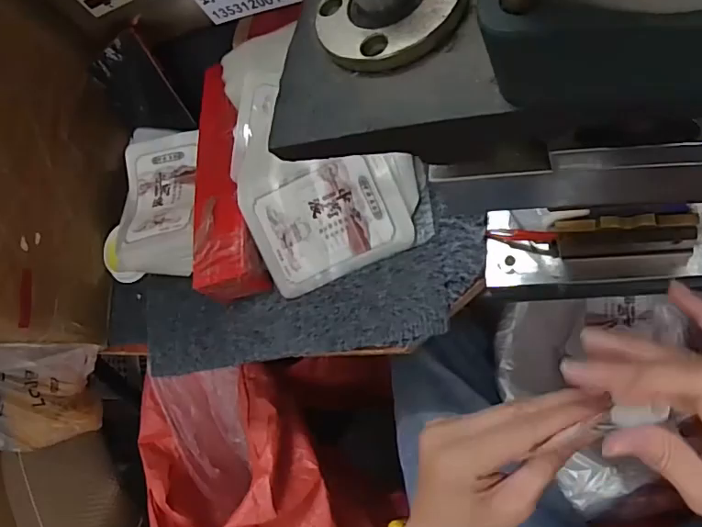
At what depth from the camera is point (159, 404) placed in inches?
30.29

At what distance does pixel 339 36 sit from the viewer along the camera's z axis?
0.608ft

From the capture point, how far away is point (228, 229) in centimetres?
48.5

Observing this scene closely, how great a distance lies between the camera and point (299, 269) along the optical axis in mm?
484

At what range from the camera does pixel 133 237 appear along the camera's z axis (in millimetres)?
534

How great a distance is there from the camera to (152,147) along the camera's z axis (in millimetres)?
574

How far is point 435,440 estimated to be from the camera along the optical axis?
0.888 feet
